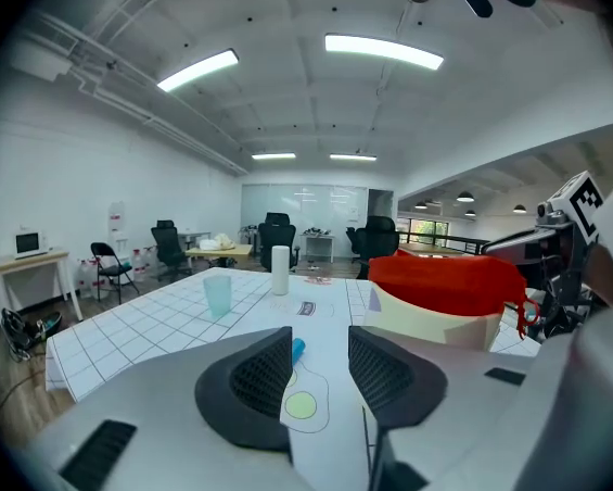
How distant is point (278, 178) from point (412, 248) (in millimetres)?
4732

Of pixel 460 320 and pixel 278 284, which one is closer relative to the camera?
pixel 460 320

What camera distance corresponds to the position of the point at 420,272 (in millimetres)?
128

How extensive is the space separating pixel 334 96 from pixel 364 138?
1861 mm

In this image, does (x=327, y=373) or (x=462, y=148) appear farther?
(x=462, y=148)

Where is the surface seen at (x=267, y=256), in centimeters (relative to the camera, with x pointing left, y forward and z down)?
(56.5, 234.6, 16.4)

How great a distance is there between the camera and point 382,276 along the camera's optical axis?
0.167 meters

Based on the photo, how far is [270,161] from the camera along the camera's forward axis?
5.420 metres

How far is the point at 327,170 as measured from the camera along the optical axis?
5.161m

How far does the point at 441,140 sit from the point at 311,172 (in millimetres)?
3849

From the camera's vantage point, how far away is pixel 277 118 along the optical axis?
12.195 ft

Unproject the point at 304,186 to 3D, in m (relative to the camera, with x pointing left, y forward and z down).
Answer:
(0.091, 5.332, -1.988)

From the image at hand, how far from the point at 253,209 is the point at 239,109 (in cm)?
317.4

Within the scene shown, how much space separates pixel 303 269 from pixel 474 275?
3.769 meters

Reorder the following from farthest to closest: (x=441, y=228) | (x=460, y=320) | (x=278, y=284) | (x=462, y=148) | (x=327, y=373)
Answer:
(x=441, y=228) → (x=462, y=148) → (x=278, y=284) → (x=327, y=373) → (x=460, y=320)

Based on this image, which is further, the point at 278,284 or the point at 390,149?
the point at 390,149

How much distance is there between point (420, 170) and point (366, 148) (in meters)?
1.997

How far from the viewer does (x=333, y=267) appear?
13.493ft

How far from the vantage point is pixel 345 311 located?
48.0cm

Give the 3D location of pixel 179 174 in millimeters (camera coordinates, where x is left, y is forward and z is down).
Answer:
(2991, 3199, -1645)

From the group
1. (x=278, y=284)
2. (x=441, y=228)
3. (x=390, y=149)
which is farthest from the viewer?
(x=441, y=228)

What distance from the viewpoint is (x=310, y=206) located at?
535.9cm

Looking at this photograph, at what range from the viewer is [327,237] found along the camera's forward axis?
14.763 feet
